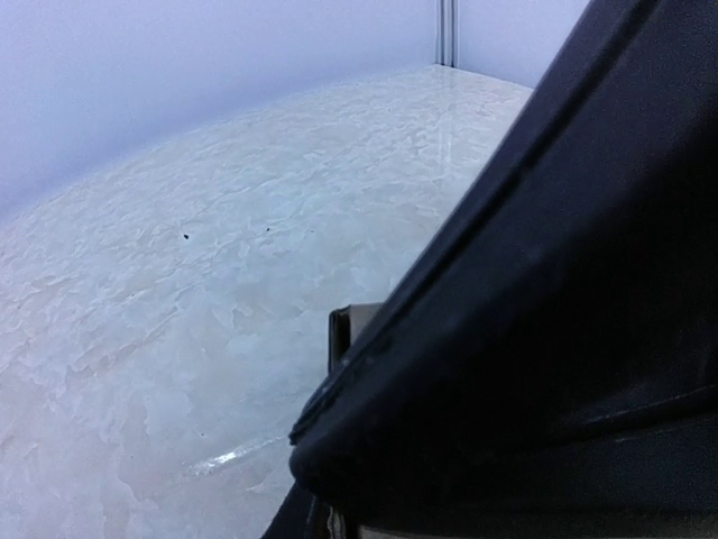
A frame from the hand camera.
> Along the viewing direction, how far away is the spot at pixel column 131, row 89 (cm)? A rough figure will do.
Around 41 cm.
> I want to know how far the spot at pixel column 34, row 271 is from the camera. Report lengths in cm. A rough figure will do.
It's roughly 26 cm from the lens.
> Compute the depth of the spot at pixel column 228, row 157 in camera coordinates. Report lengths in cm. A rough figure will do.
Approximately 37 cm.
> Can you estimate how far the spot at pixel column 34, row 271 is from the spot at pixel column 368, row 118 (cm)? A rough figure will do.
About 38 cm, straight-line.
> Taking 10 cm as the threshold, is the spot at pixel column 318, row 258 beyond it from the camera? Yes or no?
Yes.
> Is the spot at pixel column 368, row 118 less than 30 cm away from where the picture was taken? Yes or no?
No.
